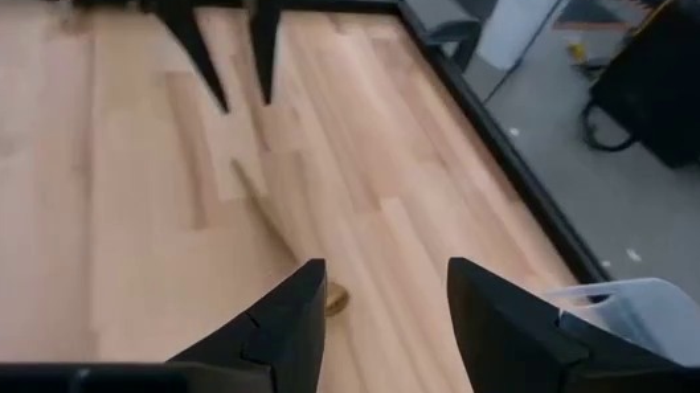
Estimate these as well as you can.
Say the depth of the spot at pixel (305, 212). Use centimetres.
37 centimetres
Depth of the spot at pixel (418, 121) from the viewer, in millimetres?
485 millimetres
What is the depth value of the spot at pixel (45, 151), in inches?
14 inches
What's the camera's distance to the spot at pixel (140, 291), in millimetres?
291 millimetres
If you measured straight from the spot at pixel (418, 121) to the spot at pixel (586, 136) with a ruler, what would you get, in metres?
1.94 metres
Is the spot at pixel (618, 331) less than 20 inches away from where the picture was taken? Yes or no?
yes
